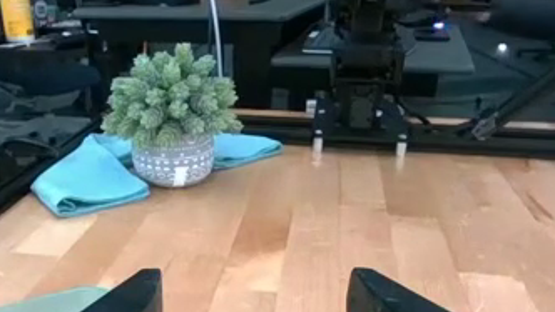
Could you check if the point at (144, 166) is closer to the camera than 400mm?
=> no
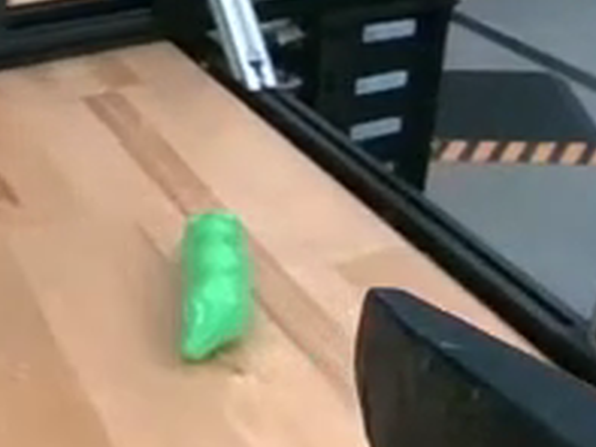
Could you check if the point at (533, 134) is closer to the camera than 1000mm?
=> no
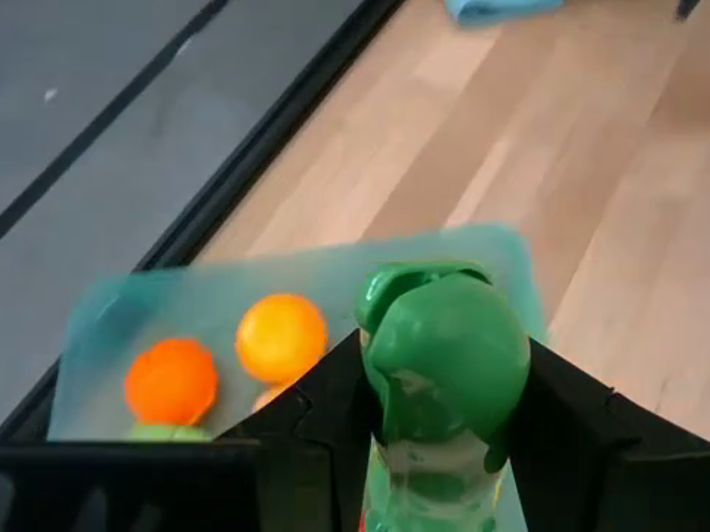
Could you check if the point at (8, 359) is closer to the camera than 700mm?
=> no
